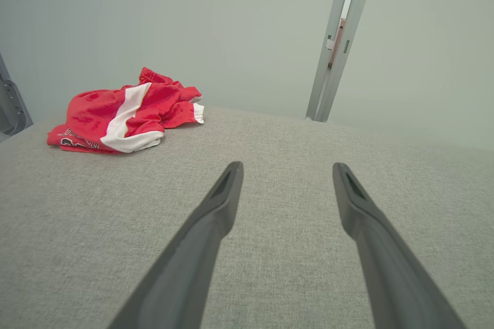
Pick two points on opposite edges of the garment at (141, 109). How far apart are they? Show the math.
Physical span ≈ 22.5 cm
Opposite edges: (56, 144), (194, 88)
Span in pixels = √((194 - 56)² + (144 - 88)²) = 149 px
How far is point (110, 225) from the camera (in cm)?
19.3
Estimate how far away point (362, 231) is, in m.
0.07
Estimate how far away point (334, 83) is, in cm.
71.0
